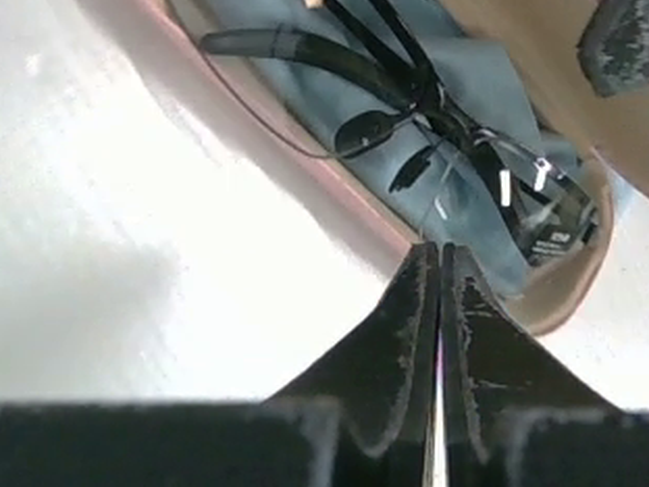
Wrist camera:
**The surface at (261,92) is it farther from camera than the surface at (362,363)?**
yes

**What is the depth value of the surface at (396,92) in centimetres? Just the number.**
19.3

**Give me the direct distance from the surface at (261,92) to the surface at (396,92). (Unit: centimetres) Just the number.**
3.2

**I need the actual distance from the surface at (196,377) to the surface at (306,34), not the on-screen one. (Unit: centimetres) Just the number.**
8.2

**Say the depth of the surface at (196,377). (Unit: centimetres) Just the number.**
19.3

